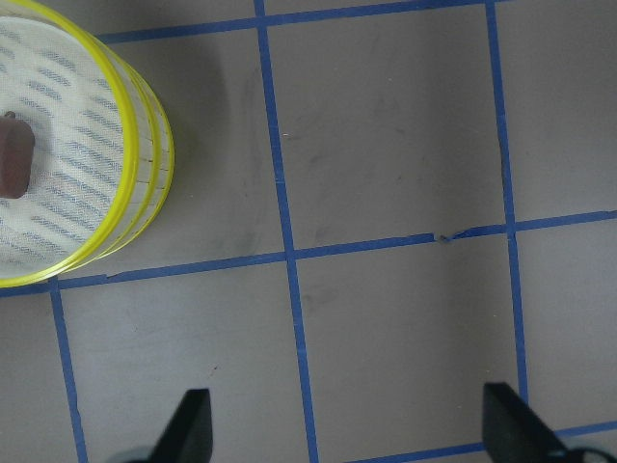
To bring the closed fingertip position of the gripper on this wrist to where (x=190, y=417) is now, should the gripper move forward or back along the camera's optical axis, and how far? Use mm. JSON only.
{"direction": "back", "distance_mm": 35}

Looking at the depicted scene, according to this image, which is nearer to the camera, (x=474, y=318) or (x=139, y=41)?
(x=139, y=41)

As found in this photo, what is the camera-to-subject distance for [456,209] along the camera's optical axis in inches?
18.41

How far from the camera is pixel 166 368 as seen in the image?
18.33 inches

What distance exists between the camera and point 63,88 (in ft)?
1.180

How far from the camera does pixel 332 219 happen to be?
462 millimetres

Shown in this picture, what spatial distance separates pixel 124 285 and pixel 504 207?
403mm

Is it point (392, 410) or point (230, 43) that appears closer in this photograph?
point (230, 43)

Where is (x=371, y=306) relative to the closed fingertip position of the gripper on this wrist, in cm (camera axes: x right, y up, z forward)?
(5.0, -2.2, 31.1)

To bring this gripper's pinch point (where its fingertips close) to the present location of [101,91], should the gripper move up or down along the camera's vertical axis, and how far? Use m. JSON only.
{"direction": "up", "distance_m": 0.171}

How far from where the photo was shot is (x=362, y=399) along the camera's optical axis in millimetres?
478

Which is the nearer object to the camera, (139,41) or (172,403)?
(139,41)

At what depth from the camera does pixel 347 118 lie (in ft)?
1.493

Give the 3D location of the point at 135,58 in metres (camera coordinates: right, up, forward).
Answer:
(-0.177, 0.168, 0.440)

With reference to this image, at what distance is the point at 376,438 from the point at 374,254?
0.201 meters

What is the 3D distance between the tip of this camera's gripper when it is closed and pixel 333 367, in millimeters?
326

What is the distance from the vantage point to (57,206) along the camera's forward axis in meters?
0.367

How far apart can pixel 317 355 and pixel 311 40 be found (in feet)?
1.066

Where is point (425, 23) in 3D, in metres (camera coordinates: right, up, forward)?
(0.113, 0.208, 0.451)

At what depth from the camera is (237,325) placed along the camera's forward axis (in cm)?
46.6

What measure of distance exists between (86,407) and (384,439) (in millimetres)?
318

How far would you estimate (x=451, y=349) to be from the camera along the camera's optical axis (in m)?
0.479

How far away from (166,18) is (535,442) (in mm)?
465

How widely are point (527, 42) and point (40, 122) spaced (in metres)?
0.466

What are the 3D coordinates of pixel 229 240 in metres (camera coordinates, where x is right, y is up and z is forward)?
(-0.087, -0.012, 0.459)
